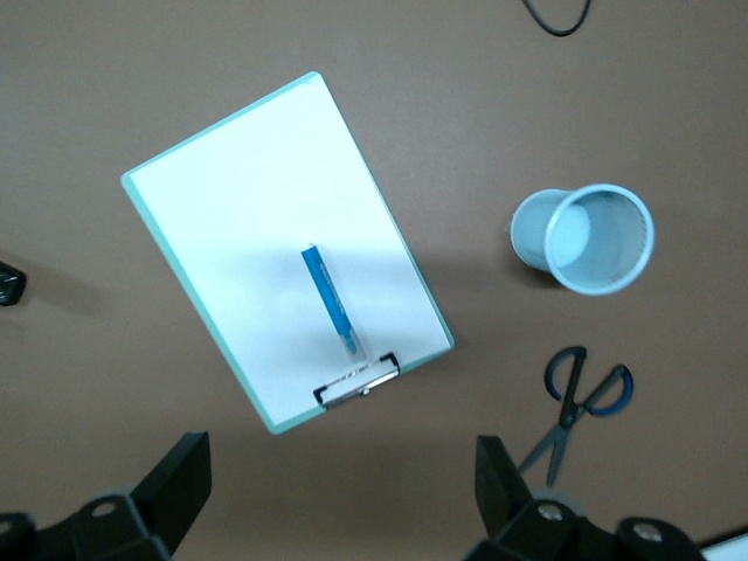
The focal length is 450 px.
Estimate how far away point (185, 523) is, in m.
0.130
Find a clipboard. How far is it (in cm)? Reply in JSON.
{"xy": [274, 180], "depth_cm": 44.6}
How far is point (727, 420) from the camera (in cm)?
49.8
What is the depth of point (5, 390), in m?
0.478
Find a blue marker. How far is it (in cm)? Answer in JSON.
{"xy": [312, 260], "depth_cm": 44.5}
